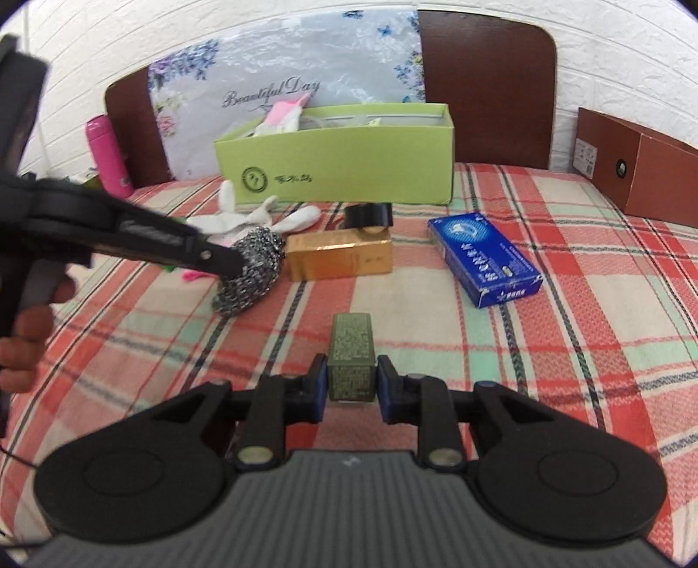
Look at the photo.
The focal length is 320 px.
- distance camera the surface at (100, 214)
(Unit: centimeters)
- around 8 cm
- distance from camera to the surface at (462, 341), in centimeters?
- around 20 cm
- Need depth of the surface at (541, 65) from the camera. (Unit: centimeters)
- around 34 cm
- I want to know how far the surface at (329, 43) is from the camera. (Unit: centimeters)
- around 39 cm
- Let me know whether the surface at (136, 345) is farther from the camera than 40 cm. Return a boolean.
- false
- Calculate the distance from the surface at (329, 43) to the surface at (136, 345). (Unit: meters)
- around 0.46 m
